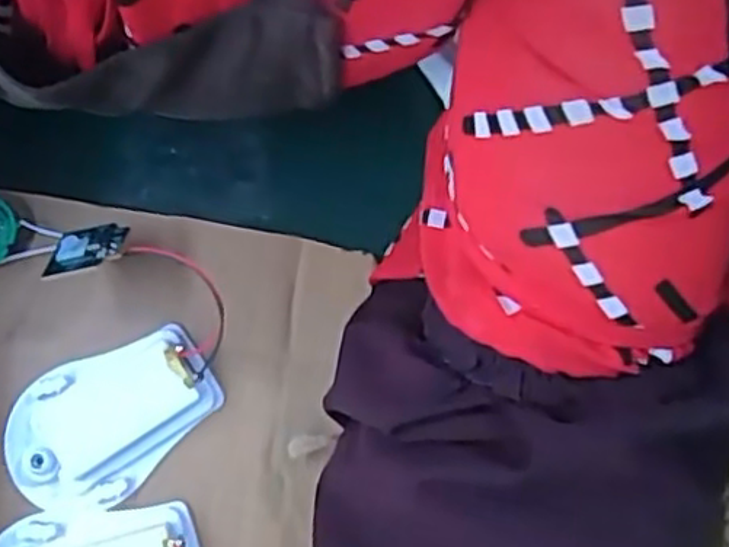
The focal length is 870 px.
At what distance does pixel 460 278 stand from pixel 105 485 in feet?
0.49

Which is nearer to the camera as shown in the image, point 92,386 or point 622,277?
point 622,277

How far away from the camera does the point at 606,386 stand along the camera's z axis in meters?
0.26

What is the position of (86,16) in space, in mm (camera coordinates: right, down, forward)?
(-87, -80, 257)

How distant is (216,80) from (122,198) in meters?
0.08

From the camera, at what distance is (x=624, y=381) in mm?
263

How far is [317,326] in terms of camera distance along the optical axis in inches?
13.35

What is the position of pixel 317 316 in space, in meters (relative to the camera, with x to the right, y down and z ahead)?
(-0.019, 0.016, 0.340)

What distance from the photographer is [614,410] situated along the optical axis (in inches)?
10.09

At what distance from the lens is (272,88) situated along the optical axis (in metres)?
0.30

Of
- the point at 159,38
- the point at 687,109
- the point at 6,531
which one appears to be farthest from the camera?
the point at 6,531

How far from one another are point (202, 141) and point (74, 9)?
0.10m

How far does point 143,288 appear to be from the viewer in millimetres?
331

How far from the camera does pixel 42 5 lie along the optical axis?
0.848 feet

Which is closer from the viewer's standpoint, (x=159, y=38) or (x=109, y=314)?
(x=159, y=38)

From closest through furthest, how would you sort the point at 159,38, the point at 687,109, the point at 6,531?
the point at 687,109, the point at 159,38, the point at 6,531

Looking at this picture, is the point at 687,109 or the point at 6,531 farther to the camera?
the point at 6,531

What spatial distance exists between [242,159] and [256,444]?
0.11 m

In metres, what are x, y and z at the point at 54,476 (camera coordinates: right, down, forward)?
(-0.113, 0.074, 0.308)

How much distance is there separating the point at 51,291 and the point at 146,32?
119 millimetres

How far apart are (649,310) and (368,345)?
88 mm

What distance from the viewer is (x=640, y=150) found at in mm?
231

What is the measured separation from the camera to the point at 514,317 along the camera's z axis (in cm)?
26.1
